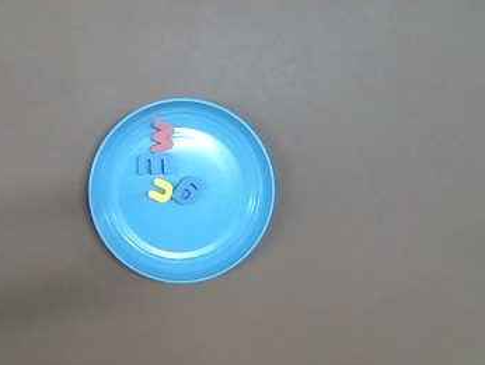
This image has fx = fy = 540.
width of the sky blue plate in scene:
0.199 m
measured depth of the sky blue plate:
0.602 m
